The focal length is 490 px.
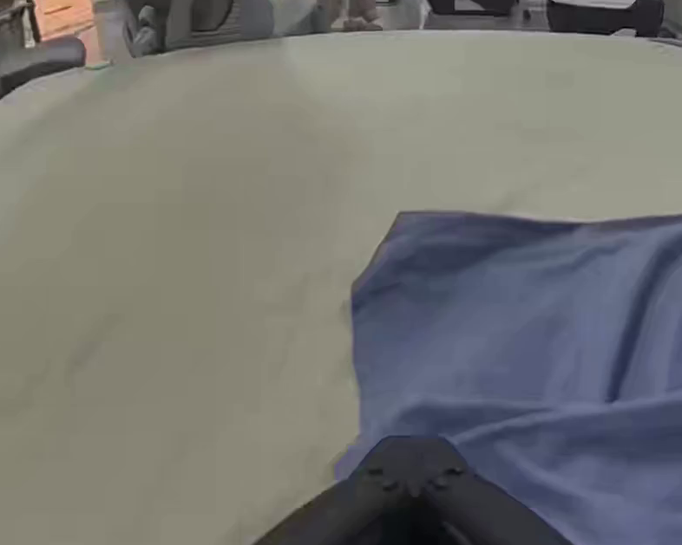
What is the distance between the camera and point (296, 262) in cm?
36.5

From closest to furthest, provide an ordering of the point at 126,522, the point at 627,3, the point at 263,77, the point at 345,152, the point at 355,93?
the point at 126,522, the point at 345,152, the point at 355,93, the point at 263,77, the point at 627,3

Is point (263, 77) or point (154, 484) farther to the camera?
point (263, 77)

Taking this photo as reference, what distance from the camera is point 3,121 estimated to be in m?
0.79

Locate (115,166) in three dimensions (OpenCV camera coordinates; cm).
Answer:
(-26.8, -11.9, 54.0)

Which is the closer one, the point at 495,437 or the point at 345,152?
the point at 495,437

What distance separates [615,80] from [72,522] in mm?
818

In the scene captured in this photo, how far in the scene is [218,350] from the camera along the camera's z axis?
0.30 m

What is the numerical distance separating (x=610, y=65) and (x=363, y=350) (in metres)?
0.71

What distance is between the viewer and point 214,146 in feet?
1.79

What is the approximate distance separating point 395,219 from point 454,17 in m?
3.35

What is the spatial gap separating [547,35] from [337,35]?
43.7 centimetres

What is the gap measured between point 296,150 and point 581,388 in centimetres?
38.0

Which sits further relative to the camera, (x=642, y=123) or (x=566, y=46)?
(x=566, y=46)

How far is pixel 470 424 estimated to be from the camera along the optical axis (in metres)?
0.24

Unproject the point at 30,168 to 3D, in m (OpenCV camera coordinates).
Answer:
(-0.422, -0.129, 0.579)

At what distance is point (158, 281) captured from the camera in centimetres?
36.5

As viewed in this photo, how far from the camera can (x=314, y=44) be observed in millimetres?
882

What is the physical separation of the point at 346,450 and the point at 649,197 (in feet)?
1.14

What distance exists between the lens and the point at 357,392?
0.27 meters

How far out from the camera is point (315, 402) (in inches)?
10.52

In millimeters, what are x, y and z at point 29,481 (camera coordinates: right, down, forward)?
(-183, 122, 238)

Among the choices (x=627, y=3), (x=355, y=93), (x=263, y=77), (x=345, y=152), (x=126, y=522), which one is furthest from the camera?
(x=627, y=3)
